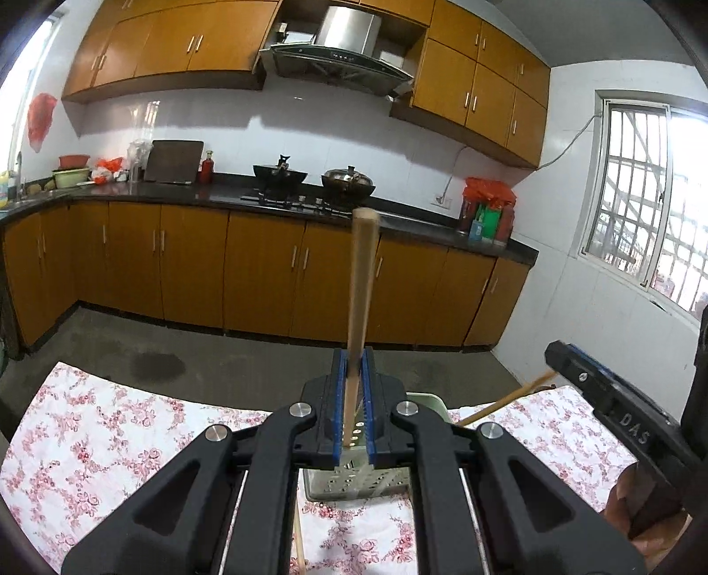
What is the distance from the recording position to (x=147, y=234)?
43.72 inches

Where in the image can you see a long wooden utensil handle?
(364, 265)

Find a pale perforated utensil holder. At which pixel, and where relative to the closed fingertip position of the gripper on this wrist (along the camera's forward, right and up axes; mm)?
(354, 481), offset (109, 2, -173)

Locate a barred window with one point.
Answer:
(642, 198)

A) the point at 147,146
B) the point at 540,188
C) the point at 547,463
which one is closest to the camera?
the point at 547,463

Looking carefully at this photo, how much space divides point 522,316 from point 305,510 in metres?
1.980

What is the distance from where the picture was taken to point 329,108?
5.096 feet

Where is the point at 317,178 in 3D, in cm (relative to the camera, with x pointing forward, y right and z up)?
(173.5, -24.1, 73.3)

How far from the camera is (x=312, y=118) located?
5.116ft

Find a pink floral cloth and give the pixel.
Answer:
[111, 433]

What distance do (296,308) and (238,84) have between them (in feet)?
4.827

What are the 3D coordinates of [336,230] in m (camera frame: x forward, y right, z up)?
(1.337, -0.080, 0.284)

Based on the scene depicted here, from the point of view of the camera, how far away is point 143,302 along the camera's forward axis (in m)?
1.249

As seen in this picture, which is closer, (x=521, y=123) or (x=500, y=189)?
(x=521, y=123)

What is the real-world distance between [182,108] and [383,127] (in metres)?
1.451

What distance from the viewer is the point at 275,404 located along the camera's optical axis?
112.9cm

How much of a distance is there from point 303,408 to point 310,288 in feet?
4.503

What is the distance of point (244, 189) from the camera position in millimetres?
1538

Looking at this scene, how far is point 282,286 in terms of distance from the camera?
4.590 feet

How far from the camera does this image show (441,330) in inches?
68.32

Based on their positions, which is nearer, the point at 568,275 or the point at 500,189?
the point at 568,275
